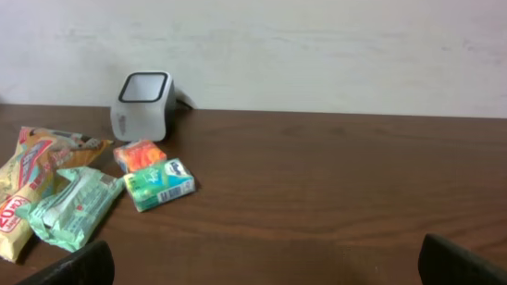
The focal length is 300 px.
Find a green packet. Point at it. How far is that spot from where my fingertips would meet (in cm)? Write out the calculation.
Where the fingertips would meet: pixel (260, 267), depth ≈ 9.5 cm
Green packet: pixel (63, 217), depth ≈ 29.9 cm
Forward = object depth − fingertip depth = 29.9 − 9.5 = 20.4 cm
Right of the fingertips ≈ -19.8 cm
Down from the fingertips ≈ 2.7 cm
Distance = √(forward² + right² + down²) = √(20.4² + (-19.8)² + 2.7²) = 28.6 cm
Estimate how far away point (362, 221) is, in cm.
33.7
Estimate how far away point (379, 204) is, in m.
0.362
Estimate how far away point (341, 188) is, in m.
0.390
